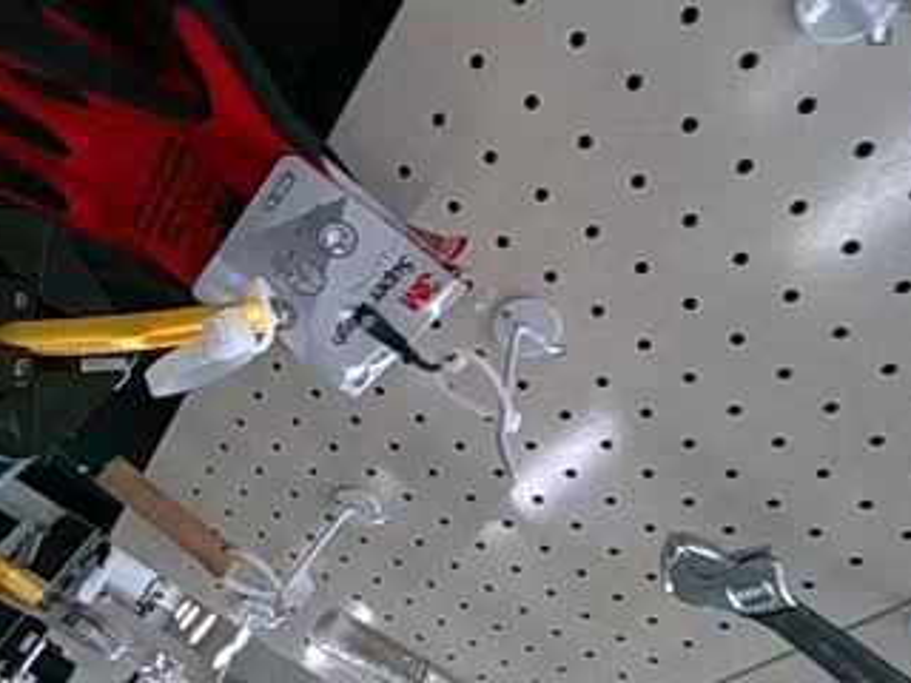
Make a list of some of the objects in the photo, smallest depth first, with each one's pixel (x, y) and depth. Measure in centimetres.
1. white pegboard hook: [525, 328], 30.9 cm
2. brown wooden handle: [118, 476], 33.3 cm

